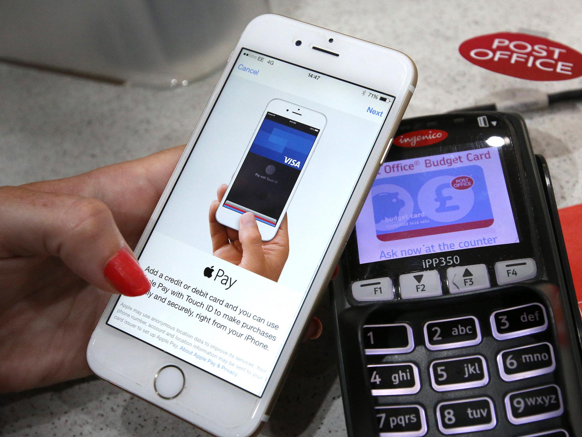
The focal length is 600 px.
> Report the longest visible dimension of the 2 abc key at pixel (452, 332). Use centimeters. A rough figure will do.
roughly 2 centimeters
> Report the longest visible dimension of the white iphone at pixel (298, 203). Use centimeters. A rough figure will do.
roughly 14 centimeters
> Grasp planning: width of the white iphone at pixel (298, 203)? Use centimeters. A rough figure will do.
roughly 6 centimeters
